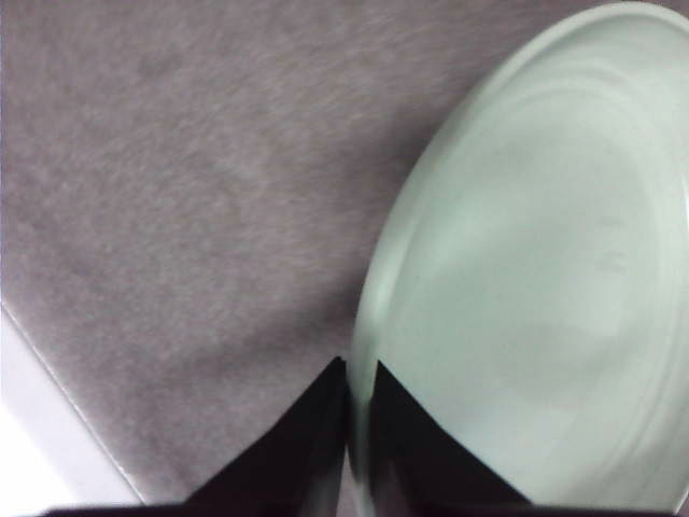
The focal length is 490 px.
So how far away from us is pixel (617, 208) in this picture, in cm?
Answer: It's about 17.0 cm away.
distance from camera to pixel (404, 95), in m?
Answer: I'd say 0.174 m.
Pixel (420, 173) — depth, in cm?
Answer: Estimated at 10.5 cm.
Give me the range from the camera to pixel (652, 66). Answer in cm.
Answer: Looks like 15.1 cm.
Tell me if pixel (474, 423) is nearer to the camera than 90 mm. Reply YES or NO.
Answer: NO
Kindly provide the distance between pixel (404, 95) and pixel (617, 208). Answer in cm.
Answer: Approximately 8.4 cm.
